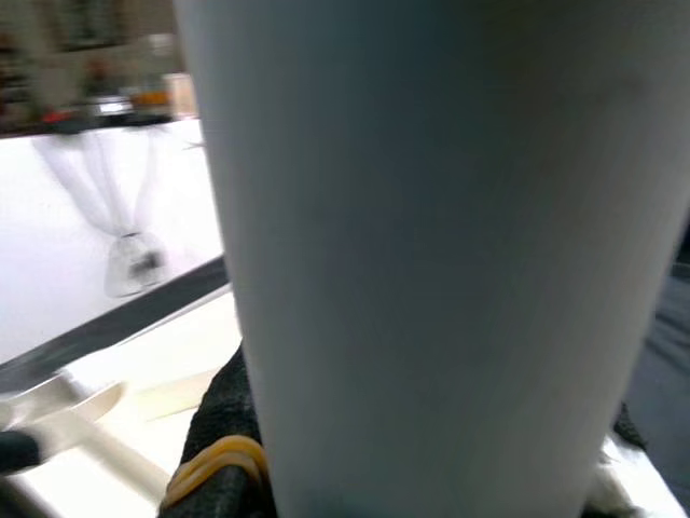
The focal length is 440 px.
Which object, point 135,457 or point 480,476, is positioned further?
point 135,457

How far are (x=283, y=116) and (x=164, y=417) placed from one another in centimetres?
32.4

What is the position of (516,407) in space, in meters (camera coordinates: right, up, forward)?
(0.020, -0.019, 0.053)

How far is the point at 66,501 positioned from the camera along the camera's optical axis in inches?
9.71

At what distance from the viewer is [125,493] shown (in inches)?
9.92

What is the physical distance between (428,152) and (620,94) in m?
0.018

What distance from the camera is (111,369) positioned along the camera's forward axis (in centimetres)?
33.2

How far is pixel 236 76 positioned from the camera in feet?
0.156

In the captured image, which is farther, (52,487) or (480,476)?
(52,487)

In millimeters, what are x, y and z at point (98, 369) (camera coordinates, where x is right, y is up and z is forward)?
(-191, -88, 329)

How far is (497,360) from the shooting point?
50 millimetres

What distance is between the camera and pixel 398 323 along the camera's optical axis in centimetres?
4.9

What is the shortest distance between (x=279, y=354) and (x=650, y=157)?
4.8cm

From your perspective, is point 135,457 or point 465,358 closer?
point 465,358

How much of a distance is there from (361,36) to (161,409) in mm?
335

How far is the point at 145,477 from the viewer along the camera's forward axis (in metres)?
0.261

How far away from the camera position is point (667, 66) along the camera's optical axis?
0.133ft

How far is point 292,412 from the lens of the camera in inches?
2.42

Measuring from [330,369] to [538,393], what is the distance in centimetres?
2.5

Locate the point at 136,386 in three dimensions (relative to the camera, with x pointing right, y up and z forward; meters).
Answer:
(-0.158, -0.098, 0.320)
